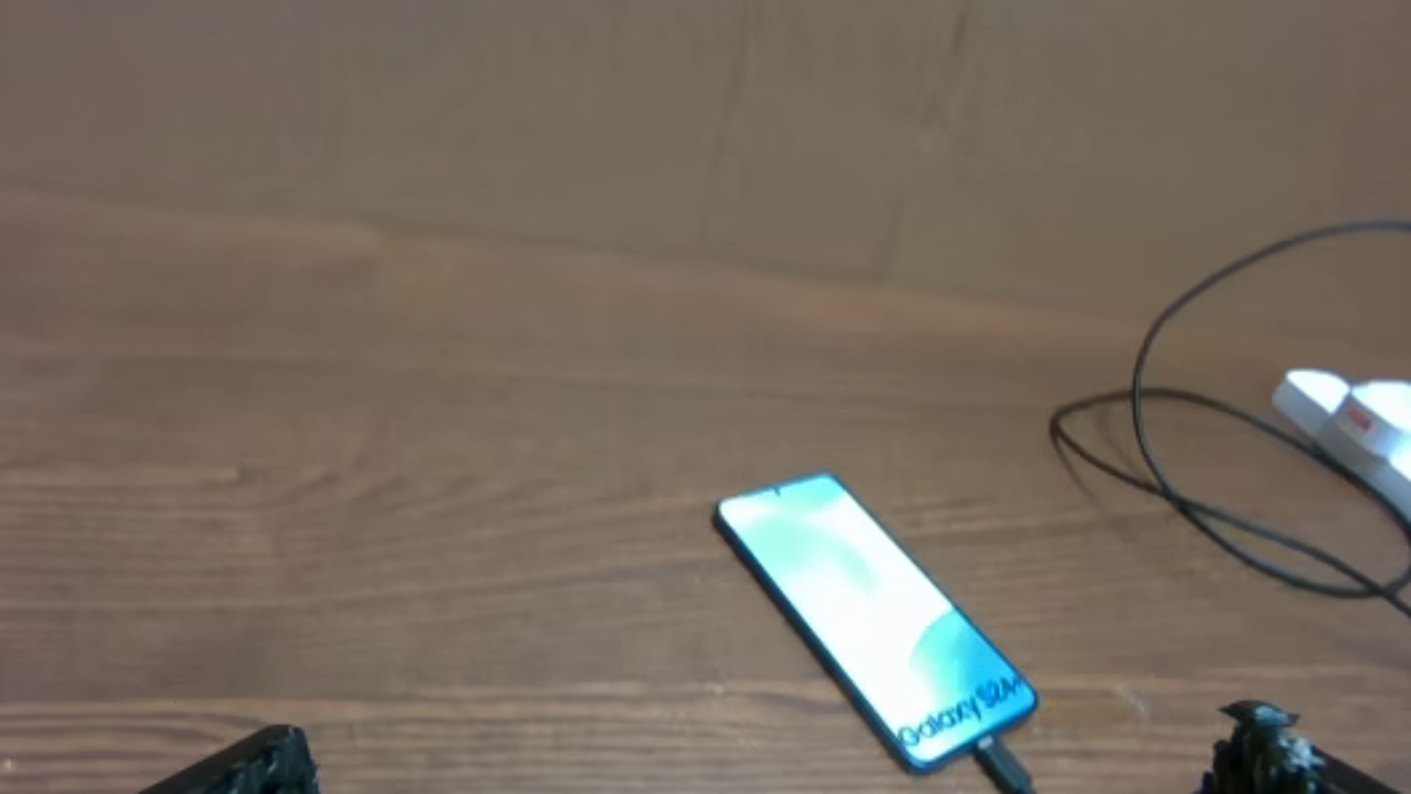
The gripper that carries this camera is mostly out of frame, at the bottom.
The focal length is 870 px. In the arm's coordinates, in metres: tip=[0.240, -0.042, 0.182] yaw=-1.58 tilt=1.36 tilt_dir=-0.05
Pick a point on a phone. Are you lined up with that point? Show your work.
Phone: pixel (877, 624)
Going straight down, the gripper lands: below the picture
Offset right in the picture ≈ 0.106 m
Offset up in the picture ≈ 0.203 m
Picture right, in the arm's axes = (cos(yaw), sin(yaw)) = (cos(-1.58), sin(-1.58)) = (-0.009, -1.000)
Picture up, in the arm's axes = (-sin(yaw), cos(yaw)) = (1.000, -0.009)
Move = offset right * picture right + offset up * picture up = 0.106 * (-0.009, -1.000) + 0.203 * (1.000, -0.009) = (0.202, -0.108) m
Target = tip + move = (0.240, -0.042) + (0.202, -0.108) = (0.442, -0.150) m
Distance to move = sqrt(0.202^2 + (-0.108)^2) = 0.229 m
Lined up (within 0.02 m)? 0.229 >= 0.02, so no
